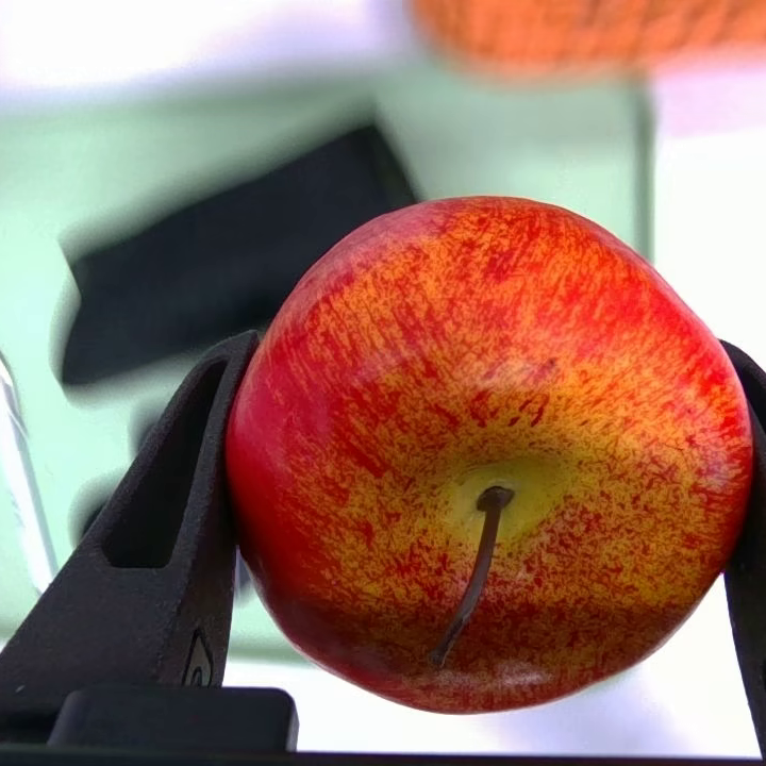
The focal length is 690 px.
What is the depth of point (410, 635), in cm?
9.0
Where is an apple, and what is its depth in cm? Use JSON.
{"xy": [489, 427], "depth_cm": 8.0}
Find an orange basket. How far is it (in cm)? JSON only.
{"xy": [513, 35], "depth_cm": 20.4}
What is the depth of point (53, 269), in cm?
33.9
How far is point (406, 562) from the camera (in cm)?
8.6
